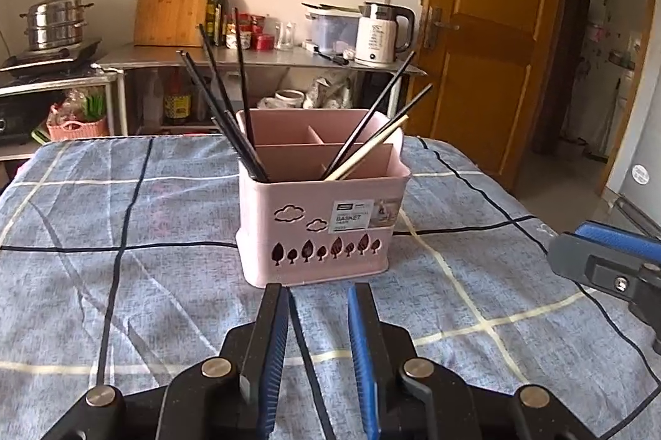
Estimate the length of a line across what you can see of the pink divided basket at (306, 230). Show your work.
Real span ≈ 17.3 cm
Opposite edges: (323, 109), (323, 280)
Apparent span = 280 − 109 = 171 px
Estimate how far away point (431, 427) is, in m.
0.06
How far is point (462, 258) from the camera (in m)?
0.41
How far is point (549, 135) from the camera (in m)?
2.99
